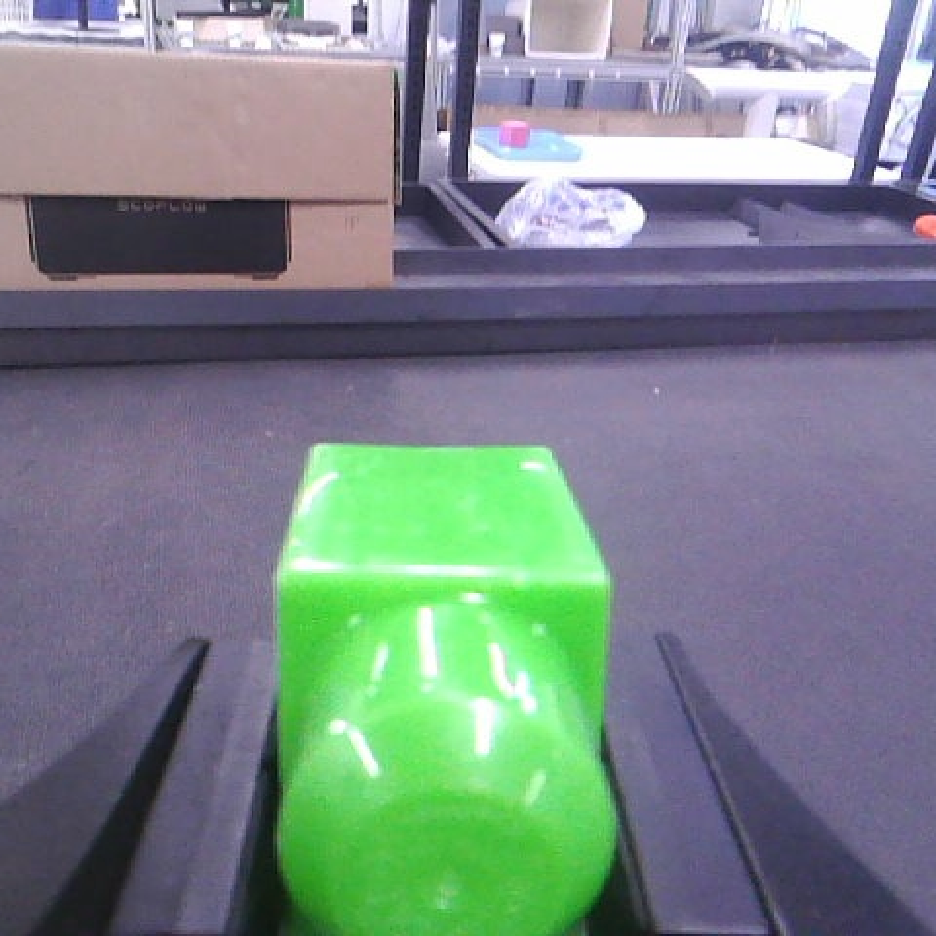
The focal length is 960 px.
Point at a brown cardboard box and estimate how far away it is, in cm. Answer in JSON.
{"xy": [174, 141], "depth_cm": 87.5}
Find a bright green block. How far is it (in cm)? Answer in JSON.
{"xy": [443, 584], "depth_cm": 9.4}
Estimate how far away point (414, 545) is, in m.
0.10
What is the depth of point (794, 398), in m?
0.94
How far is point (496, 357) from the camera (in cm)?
99.9
